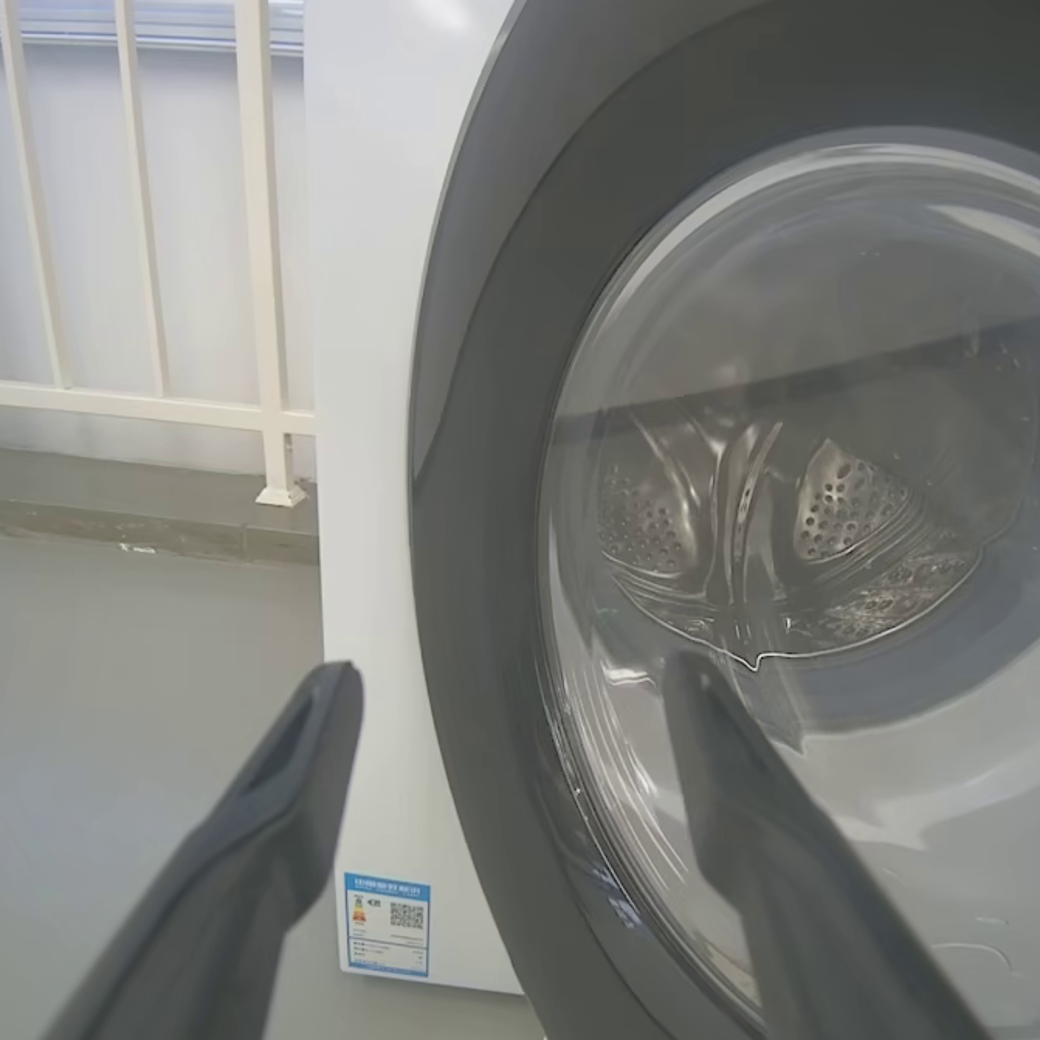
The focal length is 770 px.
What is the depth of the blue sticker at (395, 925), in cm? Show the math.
Actual size ≈ 6.2 cm
Opposite edges: (347, 924), (429, 926)
Size in pixels = sqrt((429 - 347)^2 + (926 - 924)^2) = 82 px
Depth = focal length * actual size / size in pixels = 770 * 6.2 / 82 = 58.2 cm
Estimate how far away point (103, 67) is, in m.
1.013
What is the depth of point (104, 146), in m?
1.062
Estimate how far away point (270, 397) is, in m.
1.161
